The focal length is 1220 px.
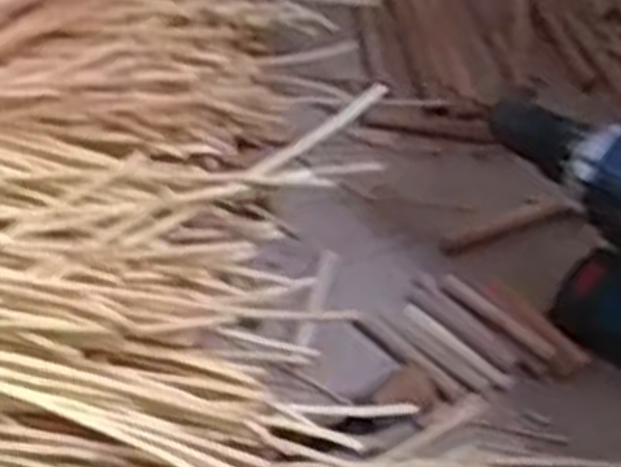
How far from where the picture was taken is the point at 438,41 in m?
1.08

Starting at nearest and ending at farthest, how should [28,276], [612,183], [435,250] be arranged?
[612,183], [28,276], [435,250]

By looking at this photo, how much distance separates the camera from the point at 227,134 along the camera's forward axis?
3.317 feet

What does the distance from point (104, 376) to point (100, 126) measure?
192 millimetres

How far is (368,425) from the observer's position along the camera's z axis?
0.90 m

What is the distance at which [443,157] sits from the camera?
3.357 feet

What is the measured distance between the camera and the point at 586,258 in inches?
37.56

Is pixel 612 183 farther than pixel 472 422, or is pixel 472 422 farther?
pixel 472 422

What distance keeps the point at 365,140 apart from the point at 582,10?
0.23 m

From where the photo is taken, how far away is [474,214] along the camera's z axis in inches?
39.37

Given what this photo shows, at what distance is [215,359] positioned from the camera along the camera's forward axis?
0.88 meters

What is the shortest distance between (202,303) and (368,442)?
16.1 centimetres

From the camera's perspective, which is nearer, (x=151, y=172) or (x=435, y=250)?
(x=151, y=172)

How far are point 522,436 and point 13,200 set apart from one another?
0.42 meters

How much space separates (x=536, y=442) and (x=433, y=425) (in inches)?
3.07

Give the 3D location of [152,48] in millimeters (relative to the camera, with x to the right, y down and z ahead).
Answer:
(-118, -138, 912)

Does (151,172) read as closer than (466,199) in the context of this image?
Yes

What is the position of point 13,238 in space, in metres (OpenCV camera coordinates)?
(-0.217, 0.003, 0.883)

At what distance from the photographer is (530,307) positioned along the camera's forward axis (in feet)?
3.11

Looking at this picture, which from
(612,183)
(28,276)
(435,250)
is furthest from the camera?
(435,250)

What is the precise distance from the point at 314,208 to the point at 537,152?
23.2cm

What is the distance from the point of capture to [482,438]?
0.90m

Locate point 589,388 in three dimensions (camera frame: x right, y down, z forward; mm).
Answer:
(210, 117, 925)
